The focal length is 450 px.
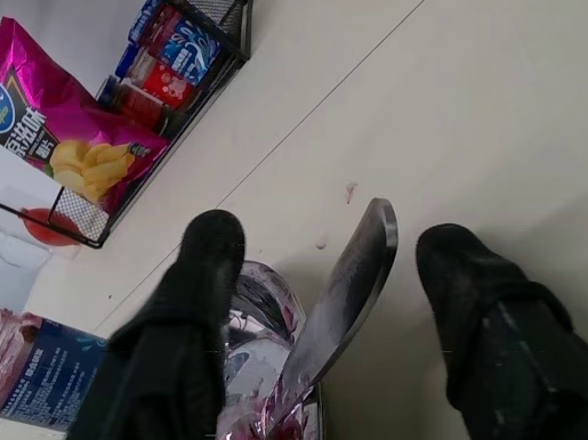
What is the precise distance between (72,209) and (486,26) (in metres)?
0.51

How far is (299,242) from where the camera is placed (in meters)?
0.18

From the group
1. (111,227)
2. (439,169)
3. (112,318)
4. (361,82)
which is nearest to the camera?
(439,169)

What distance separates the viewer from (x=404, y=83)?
0.17m

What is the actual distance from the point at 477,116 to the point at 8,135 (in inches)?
18.87

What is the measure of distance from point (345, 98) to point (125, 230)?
1.101ft

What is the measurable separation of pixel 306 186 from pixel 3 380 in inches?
7.91

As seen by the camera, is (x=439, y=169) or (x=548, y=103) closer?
(x=548, y=103)

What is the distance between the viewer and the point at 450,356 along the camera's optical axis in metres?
0.09

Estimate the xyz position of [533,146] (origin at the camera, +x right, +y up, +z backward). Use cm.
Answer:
(6.0, 1.8, -11.2)

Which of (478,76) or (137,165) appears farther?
(137,165)

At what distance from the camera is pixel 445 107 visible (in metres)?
0.15

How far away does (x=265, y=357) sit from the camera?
14.4 cm

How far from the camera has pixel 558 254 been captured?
0.307 feet

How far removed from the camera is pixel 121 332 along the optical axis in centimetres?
7.3

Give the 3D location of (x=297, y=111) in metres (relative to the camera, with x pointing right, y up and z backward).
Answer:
(0.002, 0.060, -0.247)

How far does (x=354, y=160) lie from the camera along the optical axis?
176 mm

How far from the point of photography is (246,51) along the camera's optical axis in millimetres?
392

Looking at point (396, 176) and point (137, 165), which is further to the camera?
point (137, 165)

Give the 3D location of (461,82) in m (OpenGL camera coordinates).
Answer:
(0.055, 0.045, -0.146)

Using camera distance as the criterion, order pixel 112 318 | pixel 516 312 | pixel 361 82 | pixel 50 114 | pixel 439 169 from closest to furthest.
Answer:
1. pixel 516 312
2. pixel 439 169
3. pixel 361 82
4. pixel 112 318
5. pixel 50 114

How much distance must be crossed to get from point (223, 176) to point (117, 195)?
0.904 feet

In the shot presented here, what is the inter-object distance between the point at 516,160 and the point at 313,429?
8.2cm
